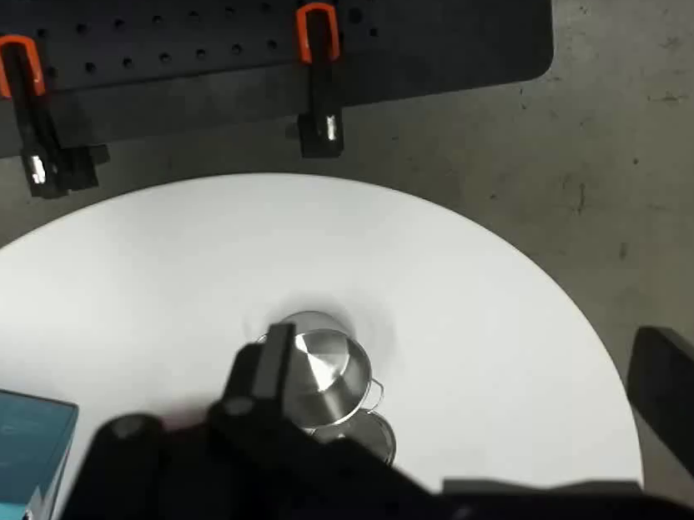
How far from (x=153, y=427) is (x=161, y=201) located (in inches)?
18.81

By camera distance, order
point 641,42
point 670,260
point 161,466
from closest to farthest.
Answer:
1. point 161,466
2. point 641,42
3. point 670,260

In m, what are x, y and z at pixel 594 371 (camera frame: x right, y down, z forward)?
(0.274, 0.124, 0.676)

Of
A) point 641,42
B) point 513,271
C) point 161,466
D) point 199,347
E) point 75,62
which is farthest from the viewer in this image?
point 641,42

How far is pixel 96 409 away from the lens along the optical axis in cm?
58.3

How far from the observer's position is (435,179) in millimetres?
1476

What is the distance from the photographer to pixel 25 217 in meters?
1.290

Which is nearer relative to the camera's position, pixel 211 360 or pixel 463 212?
pixel 211 360

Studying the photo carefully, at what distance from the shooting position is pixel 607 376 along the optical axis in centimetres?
68.1

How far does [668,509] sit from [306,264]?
1.663ft

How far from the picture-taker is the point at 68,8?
0.397m

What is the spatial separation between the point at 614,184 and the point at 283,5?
1.357 metres

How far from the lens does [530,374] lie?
663 millimetres

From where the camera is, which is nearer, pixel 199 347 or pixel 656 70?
pixel 199 347

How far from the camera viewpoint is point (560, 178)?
153.5 centimetres

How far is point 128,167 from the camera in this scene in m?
1.260

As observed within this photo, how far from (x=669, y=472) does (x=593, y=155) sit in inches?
37.87

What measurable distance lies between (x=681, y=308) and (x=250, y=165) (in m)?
1.231

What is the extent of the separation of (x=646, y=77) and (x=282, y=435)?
5.478 feet

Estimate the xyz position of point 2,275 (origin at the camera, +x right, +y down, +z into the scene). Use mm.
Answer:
(-308, 14, 547)

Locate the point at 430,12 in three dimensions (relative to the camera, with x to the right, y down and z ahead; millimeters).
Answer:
(61, -179, 448)

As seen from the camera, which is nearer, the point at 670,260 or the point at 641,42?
the point at 641,42

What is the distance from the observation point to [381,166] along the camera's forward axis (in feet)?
4.739
